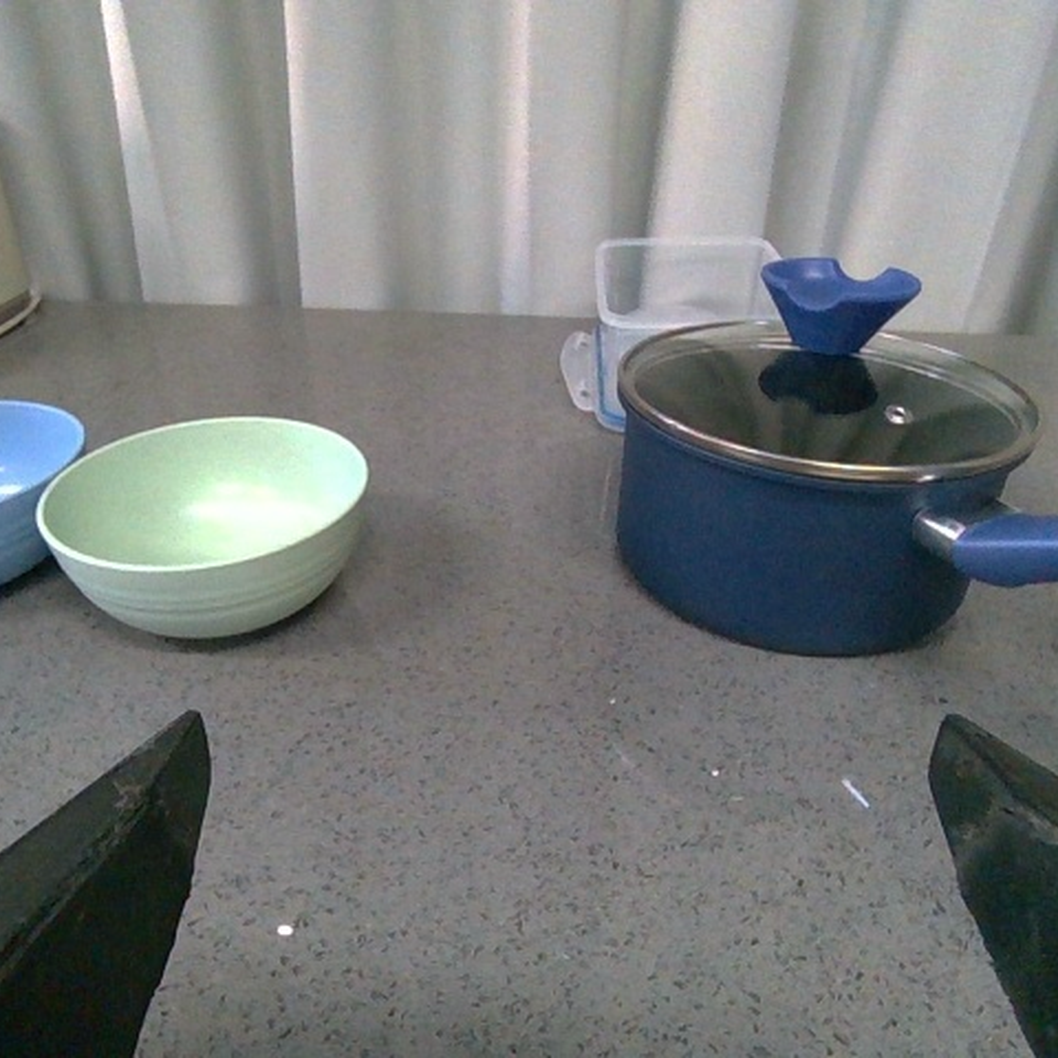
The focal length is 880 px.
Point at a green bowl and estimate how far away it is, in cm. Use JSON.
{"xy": [208, 527], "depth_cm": 43.1}
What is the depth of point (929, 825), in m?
0.29
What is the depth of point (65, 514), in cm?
36.8
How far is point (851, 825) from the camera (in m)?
0.29
